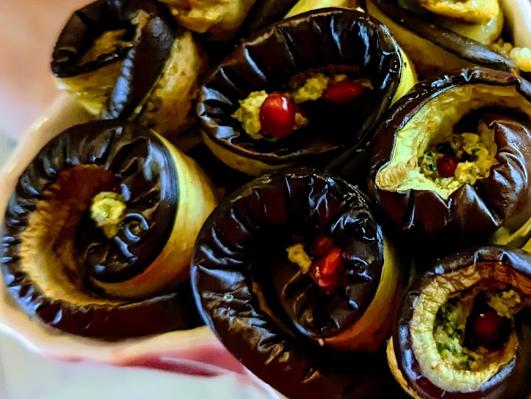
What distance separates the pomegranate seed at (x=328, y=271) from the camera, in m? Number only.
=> 0.232
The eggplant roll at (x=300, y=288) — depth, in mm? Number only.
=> 239
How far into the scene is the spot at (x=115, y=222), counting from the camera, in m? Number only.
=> 0.256
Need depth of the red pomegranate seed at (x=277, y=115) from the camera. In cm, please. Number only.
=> 25.1
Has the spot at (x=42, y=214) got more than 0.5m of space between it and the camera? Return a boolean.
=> false
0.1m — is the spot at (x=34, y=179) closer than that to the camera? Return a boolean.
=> false
